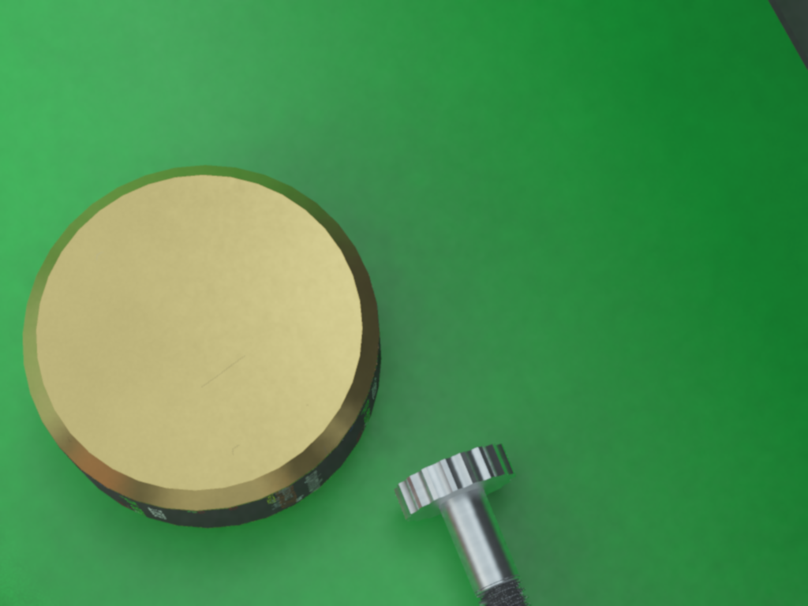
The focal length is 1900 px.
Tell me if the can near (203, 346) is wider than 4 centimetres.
yes
